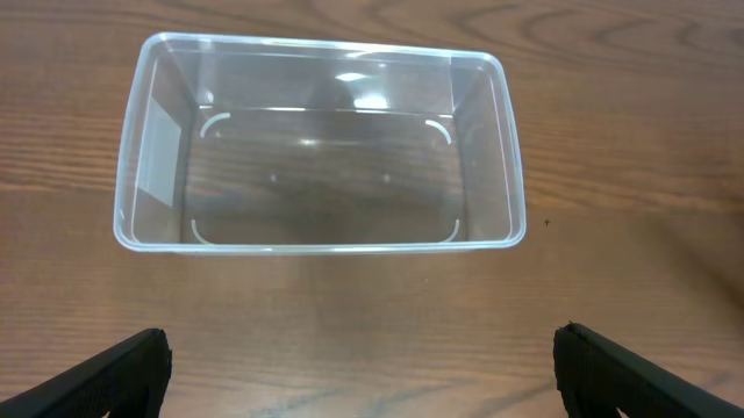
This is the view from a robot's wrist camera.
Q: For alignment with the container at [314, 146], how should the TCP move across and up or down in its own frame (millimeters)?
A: You'd move 66 mm left and 48 mm down.
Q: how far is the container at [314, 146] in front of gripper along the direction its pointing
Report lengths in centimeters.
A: Around 32.9 cm forward.
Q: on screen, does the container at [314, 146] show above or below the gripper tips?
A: The container at [314, 146] appears above the gripper tips in the picture.
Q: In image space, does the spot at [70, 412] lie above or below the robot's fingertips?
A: The spot at [70, 412] appears below the robot's fingertips in the photo.
